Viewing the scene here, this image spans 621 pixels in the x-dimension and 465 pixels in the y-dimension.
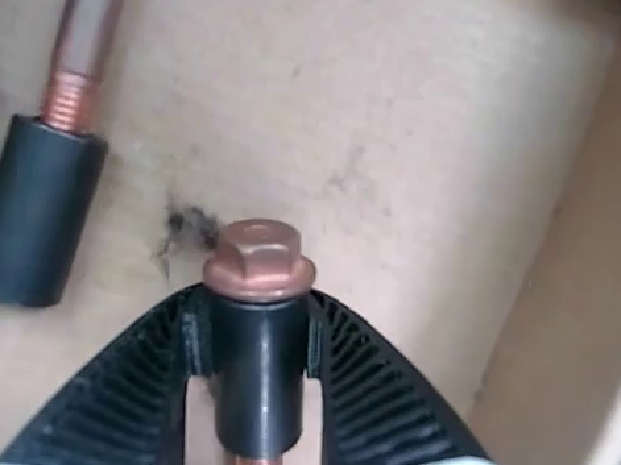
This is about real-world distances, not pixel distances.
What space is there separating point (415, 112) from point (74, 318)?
0.092m

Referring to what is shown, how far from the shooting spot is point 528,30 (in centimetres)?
14.3

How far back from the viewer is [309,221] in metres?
0.140

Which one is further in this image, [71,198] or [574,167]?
[574,167]

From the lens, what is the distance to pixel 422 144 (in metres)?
0.142

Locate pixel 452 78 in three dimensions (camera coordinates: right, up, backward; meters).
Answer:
(0.033, 0.036, -0.142)

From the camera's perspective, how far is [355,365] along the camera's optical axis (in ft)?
0.347

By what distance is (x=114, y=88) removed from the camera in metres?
0.130

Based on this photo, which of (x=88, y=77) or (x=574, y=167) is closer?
(x=88, y=77)

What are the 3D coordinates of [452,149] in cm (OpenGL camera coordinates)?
(3.3, 2.0, -14.3)

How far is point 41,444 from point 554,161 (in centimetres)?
12.3

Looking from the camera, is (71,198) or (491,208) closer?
(71,198)

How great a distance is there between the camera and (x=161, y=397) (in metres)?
0.097

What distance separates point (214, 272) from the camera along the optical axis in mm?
115

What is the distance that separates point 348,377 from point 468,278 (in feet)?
0.180

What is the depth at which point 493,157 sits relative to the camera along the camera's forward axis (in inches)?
5.70

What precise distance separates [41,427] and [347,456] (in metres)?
0.045

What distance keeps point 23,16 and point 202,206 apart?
5.7 cm

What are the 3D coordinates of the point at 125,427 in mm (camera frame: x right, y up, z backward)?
(-28, -29, -90)

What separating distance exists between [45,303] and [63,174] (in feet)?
0.089

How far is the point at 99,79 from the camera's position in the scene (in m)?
0.121
